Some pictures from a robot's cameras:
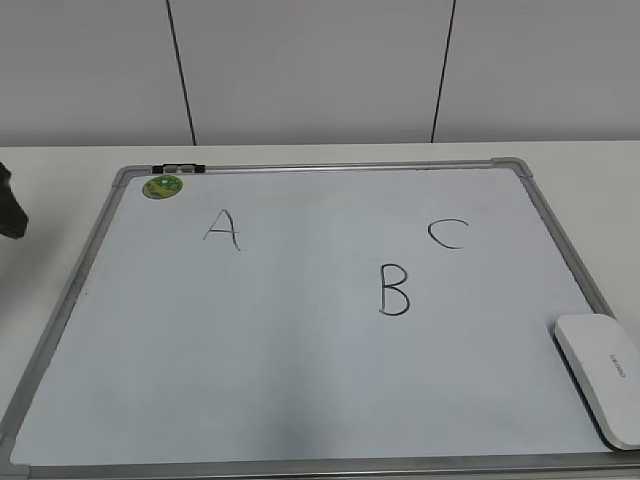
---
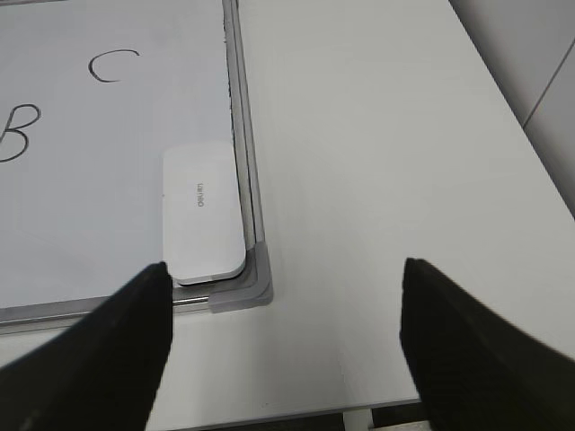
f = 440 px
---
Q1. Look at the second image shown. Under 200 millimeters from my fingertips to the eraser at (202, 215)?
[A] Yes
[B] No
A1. B

